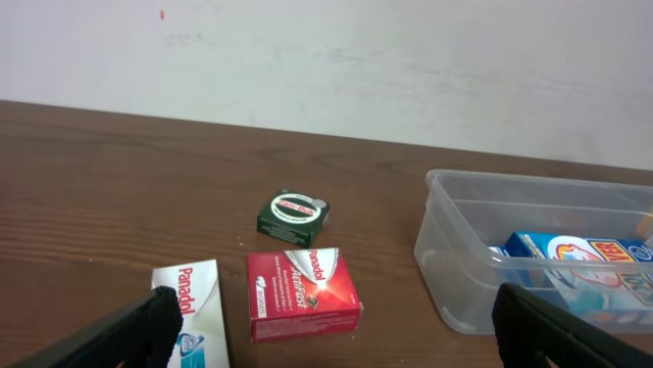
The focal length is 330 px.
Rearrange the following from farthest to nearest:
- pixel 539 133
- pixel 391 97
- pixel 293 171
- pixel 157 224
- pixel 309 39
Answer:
1. pixel 539 133
2. pixel 391 97
3. pixel 309 39
4. pixel 293 171
5. pixel 157 224

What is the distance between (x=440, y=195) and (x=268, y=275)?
16.8cm

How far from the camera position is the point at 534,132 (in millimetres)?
644

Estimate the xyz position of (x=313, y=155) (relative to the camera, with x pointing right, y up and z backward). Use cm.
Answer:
(-2.6, 4.8, -54.4)

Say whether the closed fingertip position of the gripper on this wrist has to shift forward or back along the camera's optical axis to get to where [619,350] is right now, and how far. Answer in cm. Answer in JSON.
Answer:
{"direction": "back", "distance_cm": 3.7}

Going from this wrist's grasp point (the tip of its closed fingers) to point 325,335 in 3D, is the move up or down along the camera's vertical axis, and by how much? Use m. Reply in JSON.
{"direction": "down", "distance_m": 0.090}

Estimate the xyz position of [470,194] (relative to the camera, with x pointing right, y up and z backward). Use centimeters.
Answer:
(14.9, -1.0, -34.9)

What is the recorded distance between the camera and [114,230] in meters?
0.34

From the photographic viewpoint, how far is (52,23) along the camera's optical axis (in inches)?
19.81

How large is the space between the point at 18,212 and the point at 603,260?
0.63 metres

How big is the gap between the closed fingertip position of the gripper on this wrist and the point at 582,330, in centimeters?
6.0

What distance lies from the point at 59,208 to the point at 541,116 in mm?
763

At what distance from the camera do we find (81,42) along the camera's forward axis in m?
0.52

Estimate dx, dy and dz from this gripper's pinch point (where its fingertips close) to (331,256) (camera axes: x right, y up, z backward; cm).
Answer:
(0.2, -3.2, -21.2)

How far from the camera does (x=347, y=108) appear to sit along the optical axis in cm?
59.7

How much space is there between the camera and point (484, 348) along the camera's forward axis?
0.28 m

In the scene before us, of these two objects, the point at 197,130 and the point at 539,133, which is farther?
the point at 539,133

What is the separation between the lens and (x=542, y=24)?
538 mm

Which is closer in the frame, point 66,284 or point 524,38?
point 66,284

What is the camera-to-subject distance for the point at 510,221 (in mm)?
377

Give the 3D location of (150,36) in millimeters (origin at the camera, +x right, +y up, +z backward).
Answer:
(-283, 235, -519)

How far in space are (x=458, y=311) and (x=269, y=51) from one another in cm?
46.3

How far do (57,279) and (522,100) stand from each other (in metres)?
0.71

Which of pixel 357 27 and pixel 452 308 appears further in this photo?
pixel 357 27

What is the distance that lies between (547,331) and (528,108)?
0.66 m

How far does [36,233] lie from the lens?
0.32 m

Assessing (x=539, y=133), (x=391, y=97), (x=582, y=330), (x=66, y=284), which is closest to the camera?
(x=582, y=330)
